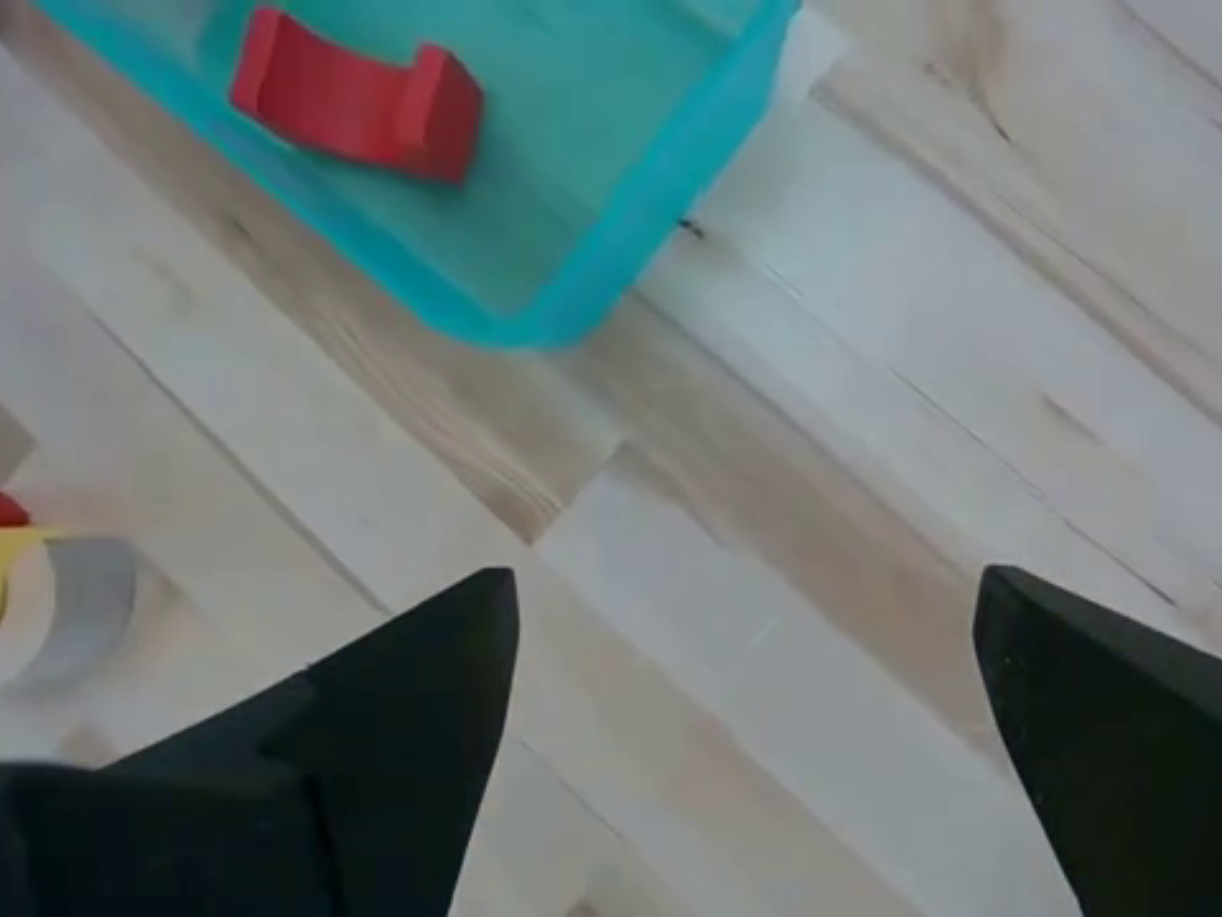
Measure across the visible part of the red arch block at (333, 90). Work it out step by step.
Physical size: about 6.8 cm
Opposite edges: (236, 68), (477, 123)
Size in the image = sqrt((477 - 236)^2 + (123 - 68)^2) = 247 px
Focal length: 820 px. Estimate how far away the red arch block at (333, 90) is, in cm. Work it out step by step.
Distance = focal length * physical size / size in the image = 820 * 6.8 / 247 = 22.6 cm
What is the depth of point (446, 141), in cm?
23.4
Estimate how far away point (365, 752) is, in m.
0.065
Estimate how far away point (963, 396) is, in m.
0.231
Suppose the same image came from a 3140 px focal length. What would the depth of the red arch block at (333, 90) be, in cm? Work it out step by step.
Distance = focal length * physical size / size in the image = 3140 * 6.8 / 247 = 86.4 cm
